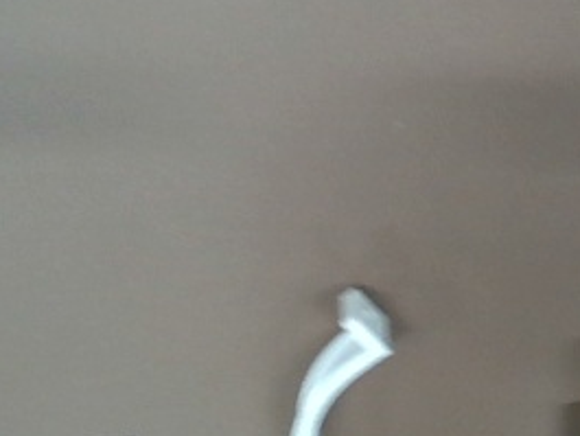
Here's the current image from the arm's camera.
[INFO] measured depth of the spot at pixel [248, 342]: 42 centimetres
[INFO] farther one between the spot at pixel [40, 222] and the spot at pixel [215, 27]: the spot at pixel [40, 222]
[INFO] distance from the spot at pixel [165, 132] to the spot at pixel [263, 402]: 15 centimetres
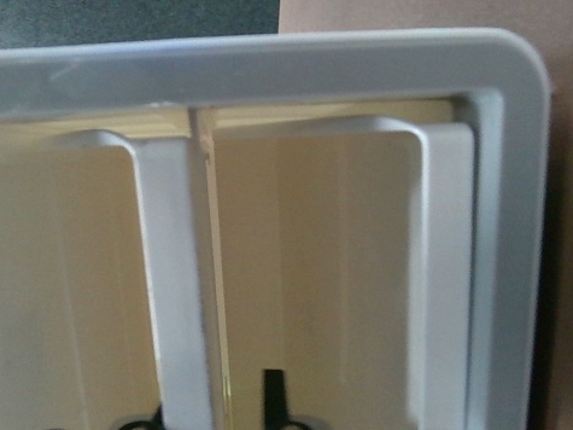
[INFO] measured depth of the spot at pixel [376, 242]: 15 centimetres
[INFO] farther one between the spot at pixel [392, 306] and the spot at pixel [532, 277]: the spot at pixel [392, 306]
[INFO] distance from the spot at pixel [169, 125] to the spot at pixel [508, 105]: 7 centimetres
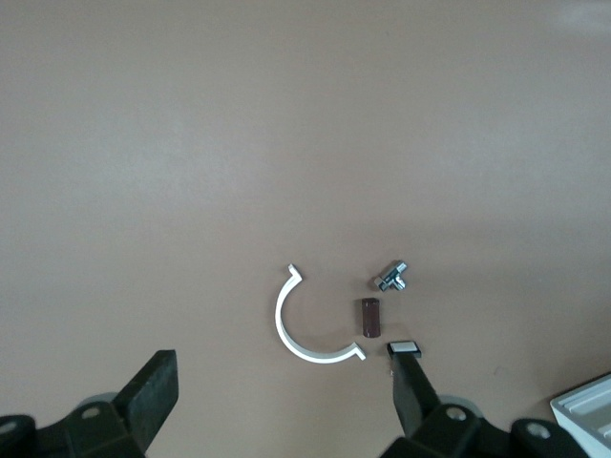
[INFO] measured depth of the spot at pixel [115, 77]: 57 centimetres
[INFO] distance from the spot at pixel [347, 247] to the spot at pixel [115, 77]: 46 centimetres
